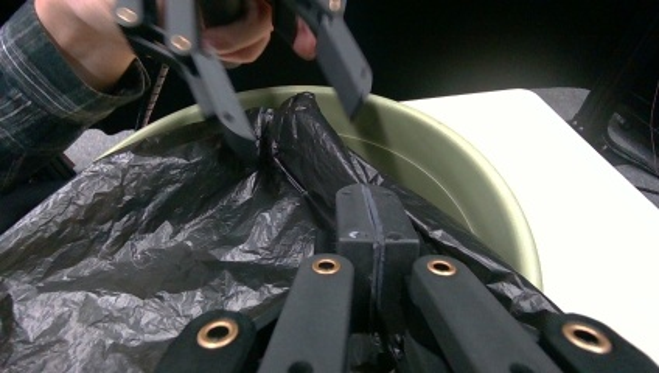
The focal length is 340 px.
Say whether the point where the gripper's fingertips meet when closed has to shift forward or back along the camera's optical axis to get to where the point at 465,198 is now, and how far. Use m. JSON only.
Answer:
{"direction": "forward", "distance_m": 0.067}

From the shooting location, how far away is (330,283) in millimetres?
65

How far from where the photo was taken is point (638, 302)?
1.023 feet

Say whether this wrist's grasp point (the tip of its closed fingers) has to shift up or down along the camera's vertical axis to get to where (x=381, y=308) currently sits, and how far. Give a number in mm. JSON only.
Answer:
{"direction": "down", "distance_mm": 21}

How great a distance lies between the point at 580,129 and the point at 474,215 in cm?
153.2

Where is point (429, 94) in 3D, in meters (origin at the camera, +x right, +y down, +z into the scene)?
(0.386, -0.356, 1.277)

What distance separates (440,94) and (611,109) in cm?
64.4

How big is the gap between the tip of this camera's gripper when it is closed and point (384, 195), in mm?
17

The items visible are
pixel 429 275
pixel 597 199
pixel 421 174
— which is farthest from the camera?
pixel 597 199

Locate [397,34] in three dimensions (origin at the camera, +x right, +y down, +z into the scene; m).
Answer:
(0.225, -0.499, 1.096)

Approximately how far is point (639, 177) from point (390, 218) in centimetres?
170.4

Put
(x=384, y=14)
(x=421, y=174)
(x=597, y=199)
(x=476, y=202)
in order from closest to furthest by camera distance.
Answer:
(x=476, y=202), (x=421, y=174), (x=597, y=199), (x=384, y=14)

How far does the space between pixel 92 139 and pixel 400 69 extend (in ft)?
3.760

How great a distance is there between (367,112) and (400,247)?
0.150 m

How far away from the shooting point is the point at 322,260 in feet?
0.239

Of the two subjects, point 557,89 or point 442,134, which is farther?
point 557,89

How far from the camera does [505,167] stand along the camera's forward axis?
0.441 meters

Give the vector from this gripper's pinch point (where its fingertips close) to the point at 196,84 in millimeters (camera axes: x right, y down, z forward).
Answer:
(-62, -50, 24)

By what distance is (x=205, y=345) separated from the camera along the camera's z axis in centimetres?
5.2

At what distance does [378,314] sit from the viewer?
0.082 m

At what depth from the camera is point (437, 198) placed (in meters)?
0.199

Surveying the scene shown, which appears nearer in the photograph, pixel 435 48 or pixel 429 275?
pixel 429 275

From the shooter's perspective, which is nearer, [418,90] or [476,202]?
[476,202]

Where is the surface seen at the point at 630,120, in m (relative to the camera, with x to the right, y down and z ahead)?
(1.151, -0.257, 1.275)

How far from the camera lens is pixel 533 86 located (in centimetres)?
131.5

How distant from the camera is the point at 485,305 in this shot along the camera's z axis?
0.194ft

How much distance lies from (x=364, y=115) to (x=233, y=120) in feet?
0.347
